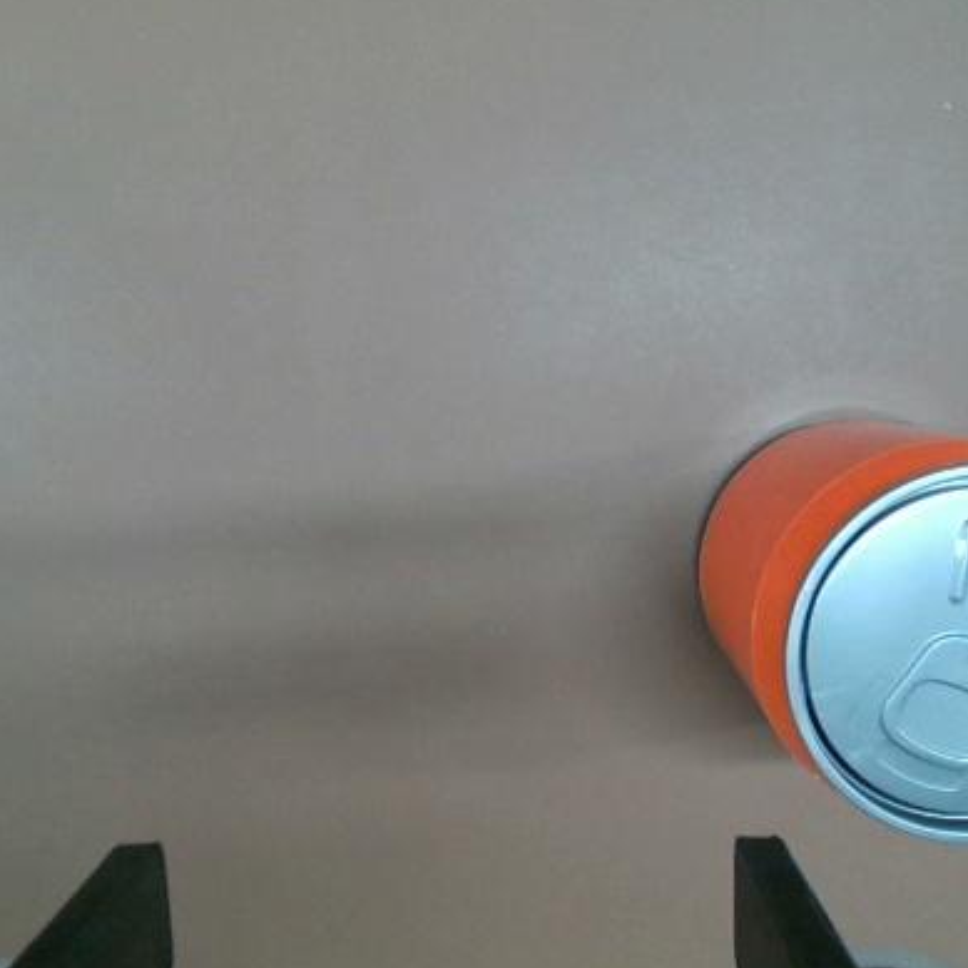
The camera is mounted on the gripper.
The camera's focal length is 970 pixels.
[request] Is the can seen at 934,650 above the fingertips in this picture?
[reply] Yes
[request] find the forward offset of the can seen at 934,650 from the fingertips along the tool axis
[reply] 23.7 centimetres
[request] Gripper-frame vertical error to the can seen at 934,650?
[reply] Down 3.0 centimetres
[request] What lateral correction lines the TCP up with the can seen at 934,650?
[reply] Right 18.9 centimetres
